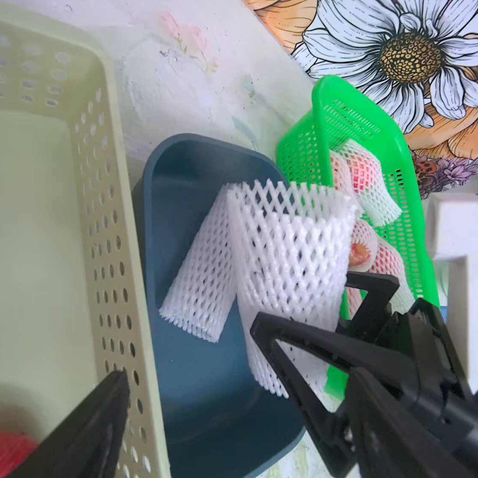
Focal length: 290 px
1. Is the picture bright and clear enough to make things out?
Yes, the scene is brightly lit and mostly clear, so the main objects are easy to make out.
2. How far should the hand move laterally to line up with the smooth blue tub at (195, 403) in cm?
left: 4
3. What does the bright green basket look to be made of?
Plastic
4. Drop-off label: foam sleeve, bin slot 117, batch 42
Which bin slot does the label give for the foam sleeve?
Slot 117
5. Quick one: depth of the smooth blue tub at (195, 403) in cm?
25
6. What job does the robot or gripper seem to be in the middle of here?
It seems to be moving white foam mesh sleeves between the green basket and the dark blue bin.
